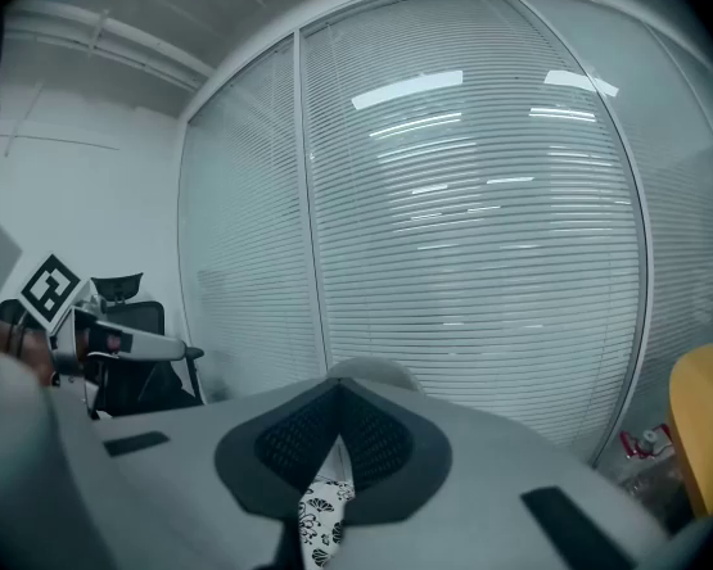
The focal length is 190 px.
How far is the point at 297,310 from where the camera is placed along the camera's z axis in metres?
0.697

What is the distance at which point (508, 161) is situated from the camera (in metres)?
0.429

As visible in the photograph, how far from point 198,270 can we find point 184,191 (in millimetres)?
740

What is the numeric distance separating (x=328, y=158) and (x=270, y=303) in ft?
1.972

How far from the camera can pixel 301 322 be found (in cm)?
69.2

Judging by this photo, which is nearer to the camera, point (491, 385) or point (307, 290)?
point (491, 385)

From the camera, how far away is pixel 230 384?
0.909 metres

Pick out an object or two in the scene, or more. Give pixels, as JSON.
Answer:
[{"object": "cushion", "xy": [316, 521]}]

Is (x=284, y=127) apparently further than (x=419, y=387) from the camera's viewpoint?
Yes

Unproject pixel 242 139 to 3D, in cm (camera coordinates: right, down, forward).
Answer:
(-62.0, -81.4, 82.8)

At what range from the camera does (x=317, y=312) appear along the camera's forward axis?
66.1 centimetres

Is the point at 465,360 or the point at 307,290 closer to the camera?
the point at 465,360

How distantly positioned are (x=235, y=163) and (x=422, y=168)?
95.1cm

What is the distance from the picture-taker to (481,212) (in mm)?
471

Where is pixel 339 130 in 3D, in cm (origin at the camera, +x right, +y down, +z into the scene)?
(-5.4, -55.2, 58.7)

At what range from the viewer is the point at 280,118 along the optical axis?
0.682 meters

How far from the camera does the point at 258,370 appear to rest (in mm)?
804

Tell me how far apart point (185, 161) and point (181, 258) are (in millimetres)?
889
